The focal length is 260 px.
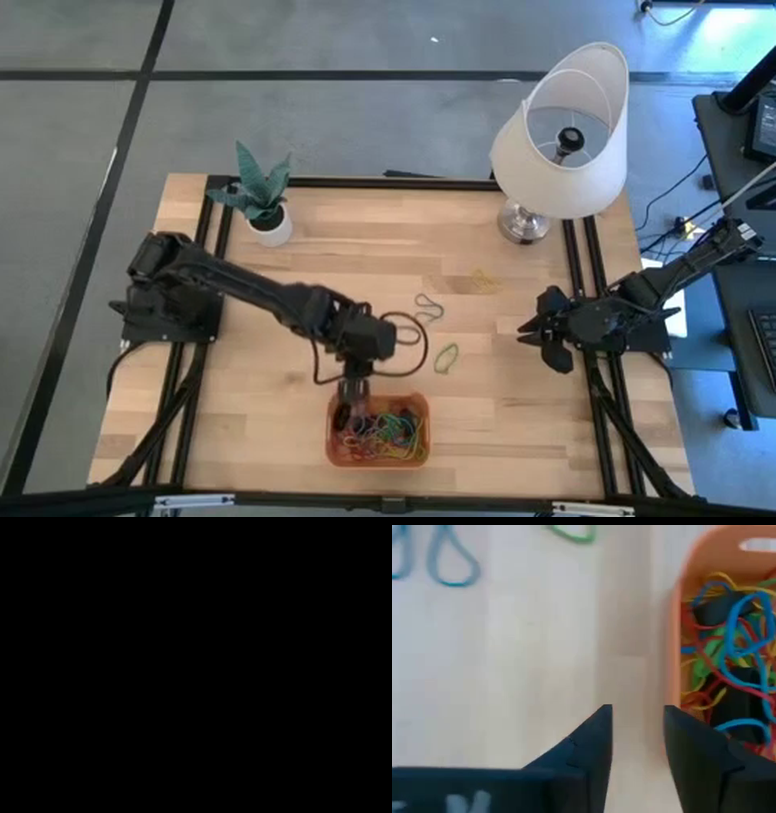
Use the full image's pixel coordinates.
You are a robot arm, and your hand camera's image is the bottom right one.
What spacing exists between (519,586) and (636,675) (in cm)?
12.7

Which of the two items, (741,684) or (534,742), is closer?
(741,684)

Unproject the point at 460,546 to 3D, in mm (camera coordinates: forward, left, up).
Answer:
(226, 102, 103)

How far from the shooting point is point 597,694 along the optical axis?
8.91 inches

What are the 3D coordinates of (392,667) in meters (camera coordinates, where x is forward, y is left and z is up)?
(0.222, 0.155, 0.001)

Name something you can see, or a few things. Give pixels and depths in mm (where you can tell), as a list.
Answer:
- rubber bands [740,645]
- slot handle [772,545]: 181 mm

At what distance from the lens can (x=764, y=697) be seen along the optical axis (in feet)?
0.568

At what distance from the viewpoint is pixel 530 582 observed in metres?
0.227

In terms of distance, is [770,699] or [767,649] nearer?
[770,699]

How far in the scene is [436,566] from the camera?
22.5 cm

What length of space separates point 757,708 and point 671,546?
158 millimetres

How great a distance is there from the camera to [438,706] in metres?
0.222

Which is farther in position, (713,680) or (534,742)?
(534,742)

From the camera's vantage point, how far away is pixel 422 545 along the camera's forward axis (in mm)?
225

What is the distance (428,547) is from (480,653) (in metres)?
0.097

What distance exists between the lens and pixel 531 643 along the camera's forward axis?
226mm

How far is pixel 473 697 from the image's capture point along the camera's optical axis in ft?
0.733

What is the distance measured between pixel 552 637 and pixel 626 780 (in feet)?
0.463
